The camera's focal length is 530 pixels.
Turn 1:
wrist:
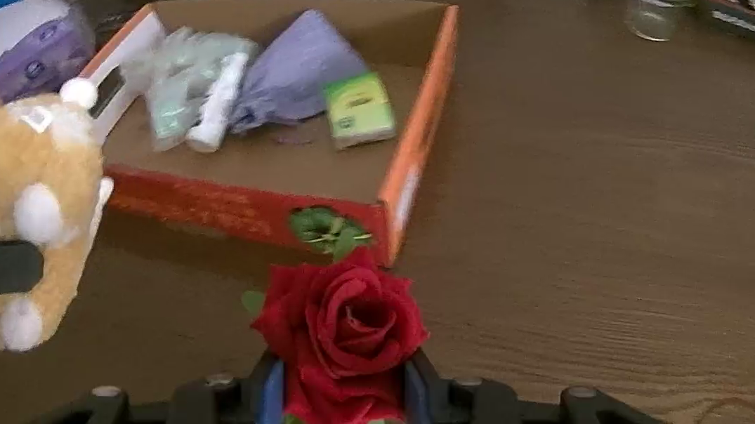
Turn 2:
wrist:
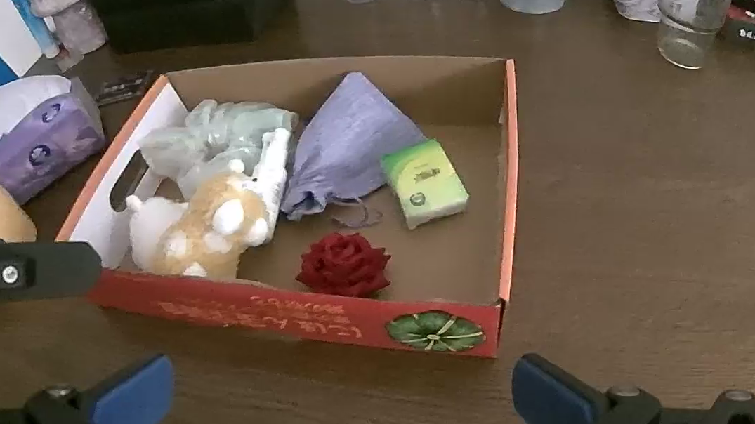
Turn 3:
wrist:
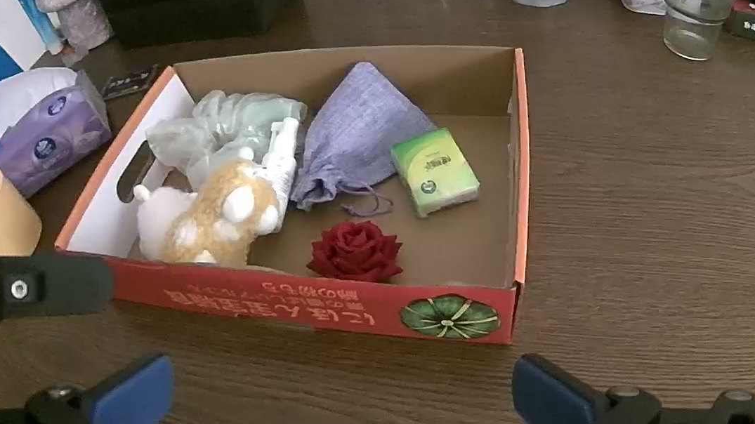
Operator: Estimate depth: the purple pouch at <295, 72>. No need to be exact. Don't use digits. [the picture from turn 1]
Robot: seventeen inches
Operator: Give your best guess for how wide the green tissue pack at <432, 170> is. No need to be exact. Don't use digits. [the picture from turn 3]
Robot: two inches
